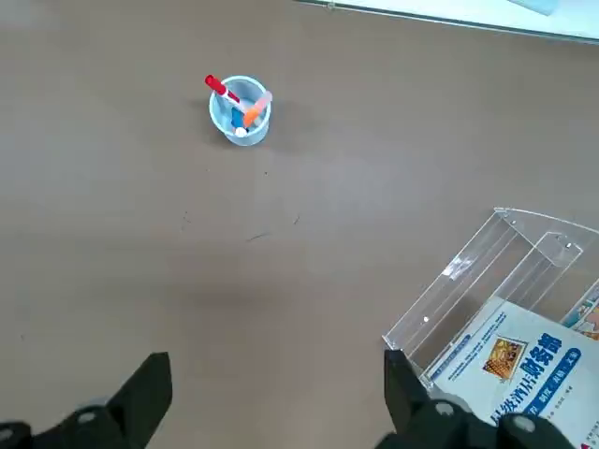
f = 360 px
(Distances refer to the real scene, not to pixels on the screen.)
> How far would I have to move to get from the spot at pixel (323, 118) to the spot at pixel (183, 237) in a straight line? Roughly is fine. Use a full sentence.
Measured in 3D, the distance from the spot at pixel (323, 118) to the spot at pixel (183, 237) is 32 centimetres.
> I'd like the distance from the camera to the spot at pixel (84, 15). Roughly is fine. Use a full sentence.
The spot at pixel (84, 15) lies at roughly 61 centimetres from the camera.
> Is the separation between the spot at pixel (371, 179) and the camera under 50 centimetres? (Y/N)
N
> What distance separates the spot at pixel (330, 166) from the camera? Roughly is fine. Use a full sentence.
The image puts the spot at pixel (330, 166) at a depth of 64 centimetres.
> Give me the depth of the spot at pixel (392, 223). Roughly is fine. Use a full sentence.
From where the picture was taken, the spot at pixel (392, 223) is about 65 centimetres away.
